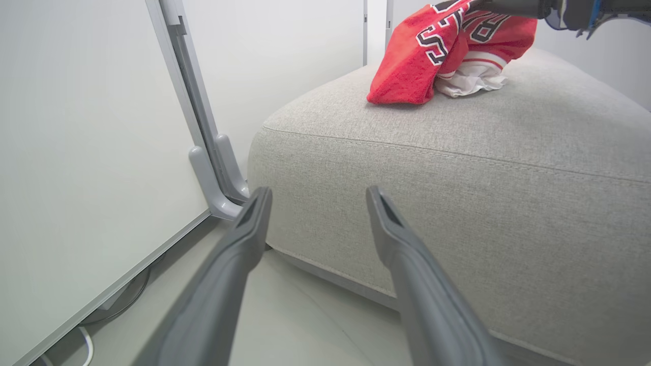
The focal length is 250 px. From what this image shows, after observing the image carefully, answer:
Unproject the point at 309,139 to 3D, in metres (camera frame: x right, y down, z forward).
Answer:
(-0.021, -0.047, 0.334)

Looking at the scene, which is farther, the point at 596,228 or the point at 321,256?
the point at 321,256

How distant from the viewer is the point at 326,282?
20.42 inches

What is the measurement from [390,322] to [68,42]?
68.3 centimetres

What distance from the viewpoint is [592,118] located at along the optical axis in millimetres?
243

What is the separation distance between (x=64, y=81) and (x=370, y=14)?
1.291 metres

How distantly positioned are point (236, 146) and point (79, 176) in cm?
34.8

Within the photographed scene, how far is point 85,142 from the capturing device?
1.273 feet

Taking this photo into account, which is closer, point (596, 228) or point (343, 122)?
point (596, 228)

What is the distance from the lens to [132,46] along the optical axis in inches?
16.66

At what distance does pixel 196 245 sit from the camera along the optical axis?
64.4 cm

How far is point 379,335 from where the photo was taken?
16.61 inches

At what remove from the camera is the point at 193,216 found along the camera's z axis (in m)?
0.603

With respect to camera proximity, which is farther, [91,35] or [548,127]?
[91,35]

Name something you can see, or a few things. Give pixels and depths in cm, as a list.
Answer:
- white partition panel (76, 153): 37.9 cm

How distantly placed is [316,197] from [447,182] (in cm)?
16.3

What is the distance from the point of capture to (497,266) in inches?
9.82

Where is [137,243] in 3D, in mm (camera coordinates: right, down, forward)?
(-379, 140, 489)
